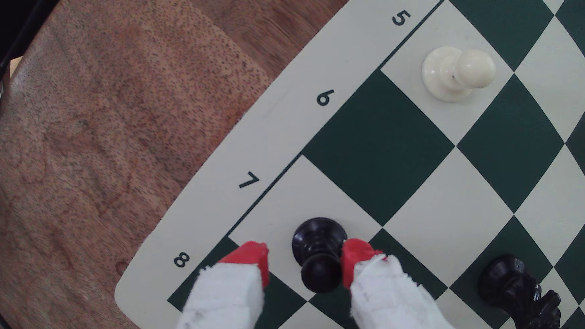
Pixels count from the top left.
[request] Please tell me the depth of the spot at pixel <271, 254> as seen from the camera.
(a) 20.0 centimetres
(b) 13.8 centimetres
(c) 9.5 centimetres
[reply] b
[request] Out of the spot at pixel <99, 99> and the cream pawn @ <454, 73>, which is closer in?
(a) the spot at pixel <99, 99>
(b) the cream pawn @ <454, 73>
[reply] b
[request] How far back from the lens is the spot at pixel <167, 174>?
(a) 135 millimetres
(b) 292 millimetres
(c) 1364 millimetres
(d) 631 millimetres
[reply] a
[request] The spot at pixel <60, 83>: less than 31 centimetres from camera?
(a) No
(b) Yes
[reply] b
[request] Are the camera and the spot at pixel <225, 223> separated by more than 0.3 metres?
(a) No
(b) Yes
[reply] a
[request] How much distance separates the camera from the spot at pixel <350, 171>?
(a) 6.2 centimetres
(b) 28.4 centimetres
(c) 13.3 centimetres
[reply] c
